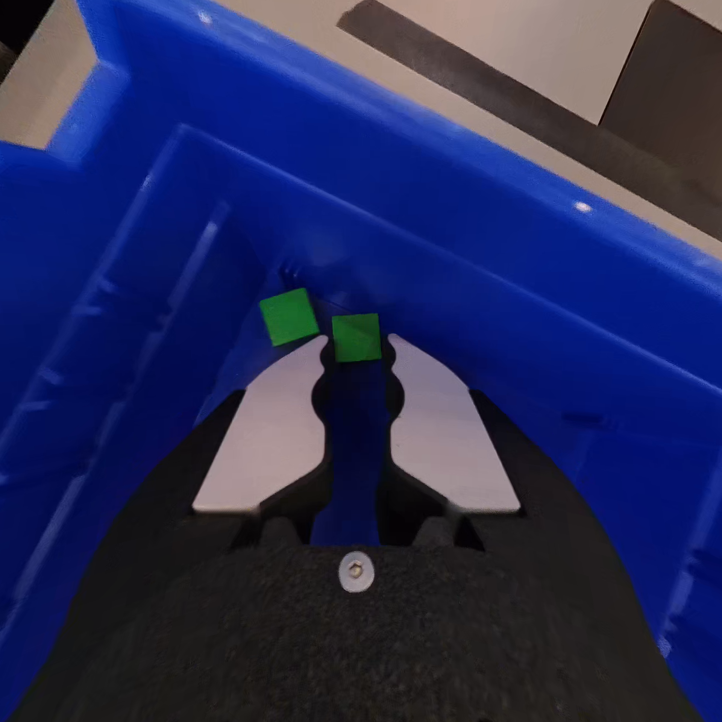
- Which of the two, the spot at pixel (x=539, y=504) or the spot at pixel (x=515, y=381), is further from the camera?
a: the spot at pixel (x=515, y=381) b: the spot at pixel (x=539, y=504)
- a
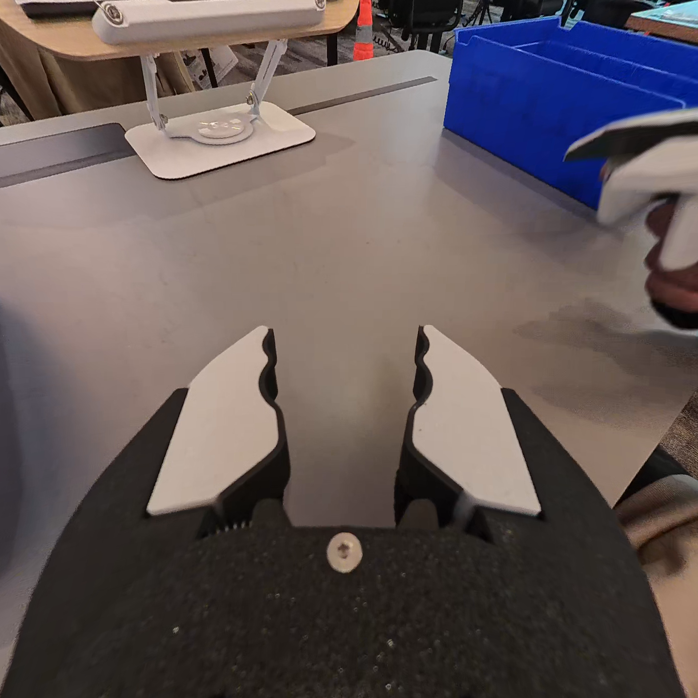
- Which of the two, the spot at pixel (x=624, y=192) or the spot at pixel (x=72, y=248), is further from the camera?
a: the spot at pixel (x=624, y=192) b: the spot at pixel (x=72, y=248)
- b
